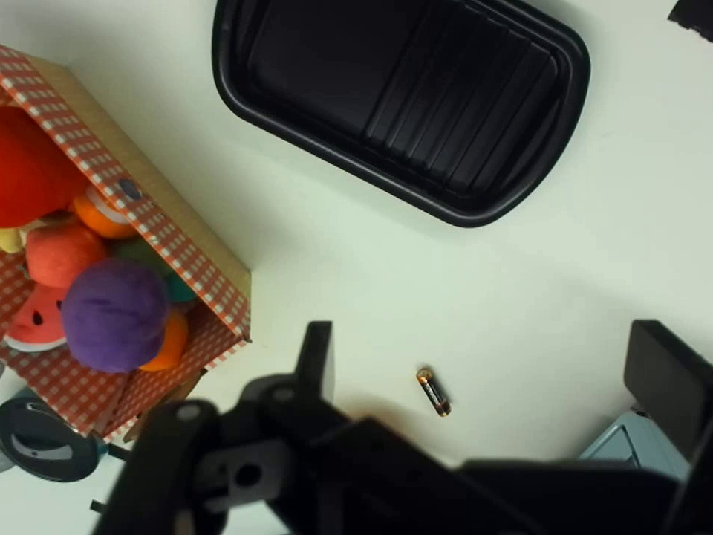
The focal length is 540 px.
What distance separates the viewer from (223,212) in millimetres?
461

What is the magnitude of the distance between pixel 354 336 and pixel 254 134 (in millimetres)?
198

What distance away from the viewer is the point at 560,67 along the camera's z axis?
370 mm

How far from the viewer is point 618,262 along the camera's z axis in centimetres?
43.2

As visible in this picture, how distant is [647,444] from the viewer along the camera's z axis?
0.433 metres

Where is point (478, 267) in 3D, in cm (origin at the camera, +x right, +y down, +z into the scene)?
(10.2, 0.0, 45.1)

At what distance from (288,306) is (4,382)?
0.323 meters

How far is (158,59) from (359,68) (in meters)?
0.153

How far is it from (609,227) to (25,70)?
1.405 ft

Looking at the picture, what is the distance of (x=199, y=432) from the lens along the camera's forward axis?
10.3 centimetres

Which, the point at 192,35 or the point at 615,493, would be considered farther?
the point at 192,35

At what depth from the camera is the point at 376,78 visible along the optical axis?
1.295 ft

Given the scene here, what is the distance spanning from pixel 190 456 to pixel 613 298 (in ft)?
1.394

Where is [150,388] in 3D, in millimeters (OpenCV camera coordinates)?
(-168, 99, 451)

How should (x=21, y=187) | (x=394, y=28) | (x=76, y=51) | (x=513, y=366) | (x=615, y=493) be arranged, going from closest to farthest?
(x=615, y=493), (x=21, y=187), (x=394, y=28), (x=76, y=51), (x=513, y=366)

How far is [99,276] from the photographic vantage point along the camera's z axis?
370 millimetres

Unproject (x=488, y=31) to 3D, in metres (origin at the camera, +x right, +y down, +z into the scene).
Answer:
(0.090, -0.161, 0.371)

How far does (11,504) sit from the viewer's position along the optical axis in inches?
26.37

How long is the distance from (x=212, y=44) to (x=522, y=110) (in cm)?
22.4

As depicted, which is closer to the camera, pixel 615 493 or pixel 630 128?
pixel 615 493

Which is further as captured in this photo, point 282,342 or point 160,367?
point 282,342

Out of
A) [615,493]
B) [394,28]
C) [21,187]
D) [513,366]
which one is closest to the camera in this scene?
[615,493]

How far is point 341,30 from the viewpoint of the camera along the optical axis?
38.5 centimetres
